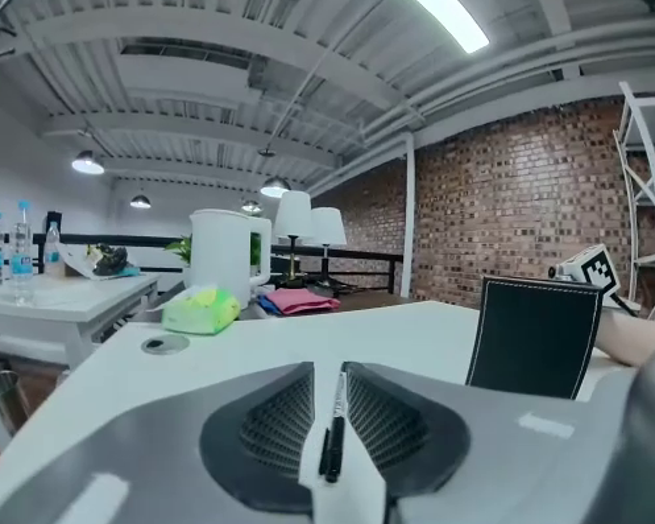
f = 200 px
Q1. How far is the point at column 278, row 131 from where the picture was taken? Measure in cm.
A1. about 314.0 cm

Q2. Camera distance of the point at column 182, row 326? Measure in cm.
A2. about 25.2 cm

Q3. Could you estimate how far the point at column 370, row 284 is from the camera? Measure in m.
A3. about 3.061 m

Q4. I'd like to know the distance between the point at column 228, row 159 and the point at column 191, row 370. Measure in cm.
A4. about 516.6 cm

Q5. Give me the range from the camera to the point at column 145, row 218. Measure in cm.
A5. about 395.3 cm

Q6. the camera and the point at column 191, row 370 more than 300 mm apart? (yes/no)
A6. no

